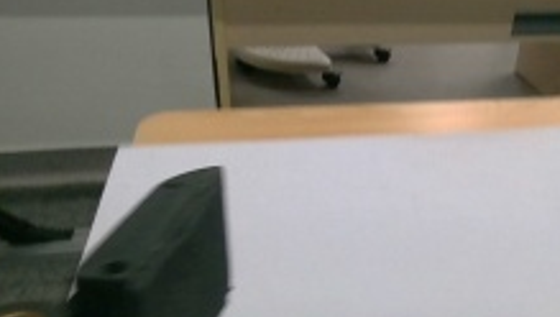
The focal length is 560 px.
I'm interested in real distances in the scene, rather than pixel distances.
Q1. Please compute the straight-line distance between pixel (282, 198) and pixel (60, 157).
A1. Roughly 1.30 m.

Q2. What's the depth of pixel (336, 205) in this frame?
A2. 0.32 m from the camera.

Q3. Between pixel (435, 123) and pixel (80, 146), which is further from where the shot was taken?
A3. Pixel (80, 146) is further.

Q4. what is distance of pixel (60, 157) to the camera
A4. Its depth is about 1.51 m.

